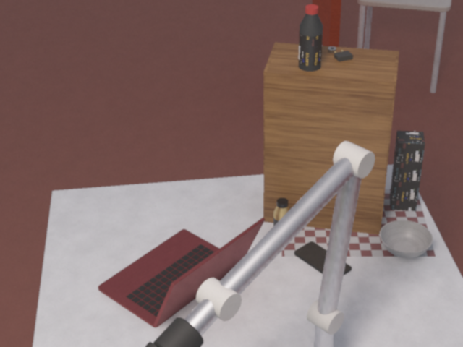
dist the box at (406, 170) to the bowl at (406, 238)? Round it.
Somewhere around 0.2 meters.

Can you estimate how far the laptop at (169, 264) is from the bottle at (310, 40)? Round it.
approx 0.7 meters

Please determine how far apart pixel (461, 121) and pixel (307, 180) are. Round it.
About 2.0 meters, straight-line.

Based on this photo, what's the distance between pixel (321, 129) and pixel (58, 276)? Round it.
0.8 meters or so.

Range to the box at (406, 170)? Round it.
It's roughly 2.2 meters from the lens.

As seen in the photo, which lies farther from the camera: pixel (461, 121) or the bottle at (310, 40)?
The more distant is pixel (461, 121).

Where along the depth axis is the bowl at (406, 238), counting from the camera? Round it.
It's roughly 2.2 meters from the lens.

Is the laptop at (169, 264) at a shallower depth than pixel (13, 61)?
Yes.

